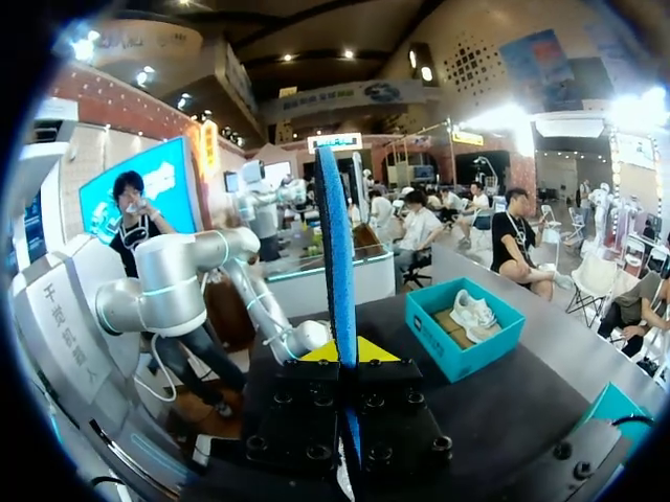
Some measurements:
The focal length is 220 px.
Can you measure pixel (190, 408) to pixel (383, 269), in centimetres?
About 196.0 centimetres apart.

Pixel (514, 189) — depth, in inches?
Around 60.4 inches.

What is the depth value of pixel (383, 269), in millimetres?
The depth is 1566 millimetres.

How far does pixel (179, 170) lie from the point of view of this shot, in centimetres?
98.3 centimetres, roughly.

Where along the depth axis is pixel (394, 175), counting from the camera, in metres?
Approximately 6.393 metres.

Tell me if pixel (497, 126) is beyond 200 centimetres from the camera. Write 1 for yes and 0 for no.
1

